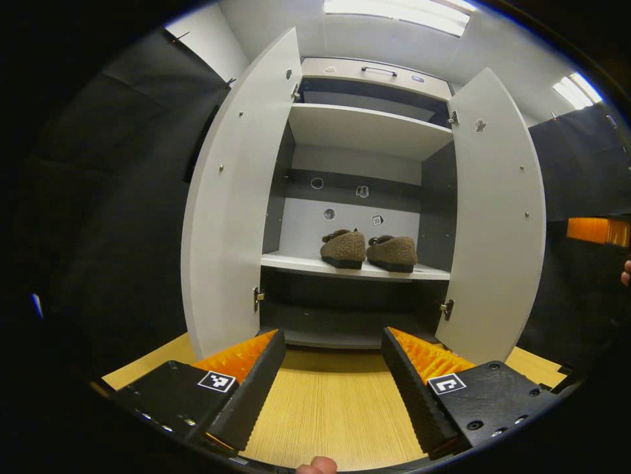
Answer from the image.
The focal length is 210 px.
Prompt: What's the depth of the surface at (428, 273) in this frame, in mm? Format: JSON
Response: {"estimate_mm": 402}

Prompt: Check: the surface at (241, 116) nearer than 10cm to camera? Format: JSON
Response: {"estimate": false}

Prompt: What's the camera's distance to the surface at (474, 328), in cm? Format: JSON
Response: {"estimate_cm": 27.3}

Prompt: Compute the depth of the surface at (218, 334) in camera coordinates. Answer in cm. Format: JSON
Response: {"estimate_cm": 23.3}

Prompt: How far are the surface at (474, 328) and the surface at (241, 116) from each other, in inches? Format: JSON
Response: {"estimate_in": 21.6}

